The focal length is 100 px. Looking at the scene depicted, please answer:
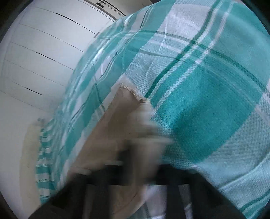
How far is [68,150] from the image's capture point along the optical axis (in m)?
0.279

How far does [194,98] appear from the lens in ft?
0.236

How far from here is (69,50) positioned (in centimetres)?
126.8

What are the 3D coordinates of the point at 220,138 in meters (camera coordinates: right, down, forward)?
(0.057, 0.015, 0.053)

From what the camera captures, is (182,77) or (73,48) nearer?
(182,77)

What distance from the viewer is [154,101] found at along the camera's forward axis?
0.099 metres

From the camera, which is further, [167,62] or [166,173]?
[167,62]

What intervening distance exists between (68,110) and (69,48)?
1.631 metres

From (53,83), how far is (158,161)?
2268 millimetres

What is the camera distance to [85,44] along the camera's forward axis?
132.5cm

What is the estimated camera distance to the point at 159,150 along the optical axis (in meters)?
0.084

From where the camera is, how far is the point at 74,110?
1.064 feet

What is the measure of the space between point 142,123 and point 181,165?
0.053 meters

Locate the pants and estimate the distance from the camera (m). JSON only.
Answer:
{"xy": [132, 90], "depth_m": 0.126}

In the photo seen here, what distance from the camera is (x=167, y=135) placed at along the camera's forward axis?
0.084 metres

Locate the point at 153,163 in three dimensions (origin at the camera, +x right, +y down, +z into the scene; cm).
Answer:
(1.5, 4.1, 8.2)

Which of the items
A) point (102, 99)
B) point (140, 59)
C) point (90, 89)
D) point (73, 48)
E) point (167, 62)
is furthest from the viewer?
point (73, 48)

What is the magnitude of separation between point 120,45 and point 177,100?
0.722 ft
